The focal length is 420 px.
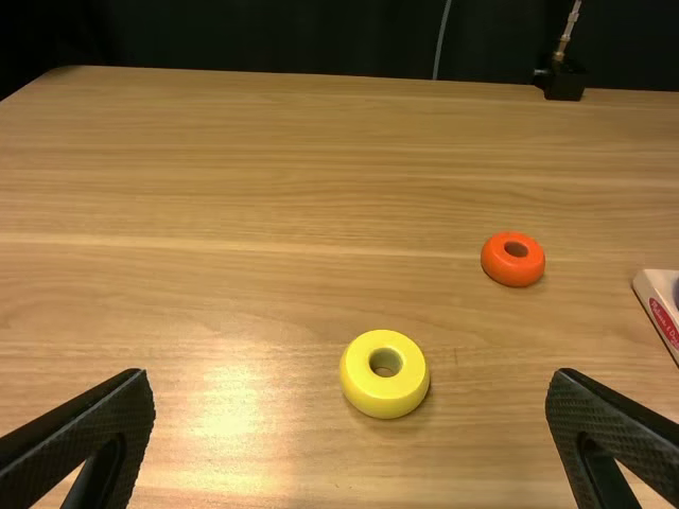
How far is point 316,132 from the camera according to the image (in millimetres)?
450

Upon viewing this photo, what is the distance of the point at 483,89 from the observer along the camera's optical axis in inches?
21.73

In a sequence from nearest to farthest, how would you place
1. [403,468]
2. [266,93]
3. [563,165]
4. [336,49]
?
[403,468] < [563,165] < [266,93] < [336,49]

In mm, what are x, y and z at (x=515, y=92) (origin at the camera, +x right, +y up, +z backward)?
(229, 213, -549)

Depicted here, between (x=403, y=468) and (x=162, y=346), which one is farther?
(x=162, y=346)

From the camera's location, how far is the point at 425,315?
0.886ft

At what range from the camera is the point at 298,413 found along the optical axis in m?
0.219

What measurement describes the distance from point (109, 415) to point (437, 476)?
0.174m

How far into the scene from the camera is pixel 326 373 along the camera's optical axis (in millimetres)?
236

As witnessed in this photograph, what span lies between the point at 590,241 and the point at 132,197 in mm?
382

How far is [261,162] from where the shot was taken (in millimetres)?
401

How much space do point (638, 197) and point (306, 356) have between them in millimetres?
339

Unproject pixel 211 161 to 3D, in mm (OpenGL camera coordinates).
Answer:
(-127, 88, -400)

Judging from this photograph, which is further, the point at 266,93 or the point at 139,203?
the point at 266,93

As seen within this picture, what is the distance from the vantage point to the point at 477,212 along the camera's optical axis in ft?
1.158

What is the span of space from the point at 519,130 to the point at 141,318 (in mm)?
425

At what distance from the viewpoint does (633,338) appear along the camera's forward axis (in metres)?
0.260

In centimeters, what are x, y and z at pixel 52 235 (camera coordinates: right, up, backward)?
(-22.3, 1.3, -31.6)

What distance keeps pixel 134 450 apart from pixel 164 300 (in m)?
0.213

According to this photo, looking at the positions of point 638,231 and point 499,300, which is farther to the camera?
point 638,231

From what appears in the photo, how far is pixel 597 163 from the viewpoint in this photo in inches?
16.51

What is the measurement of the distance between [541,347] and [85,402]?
0.819 feet

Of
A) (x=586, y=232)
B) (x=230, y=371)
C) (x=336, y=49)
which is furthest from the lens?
(x=336, y=49)
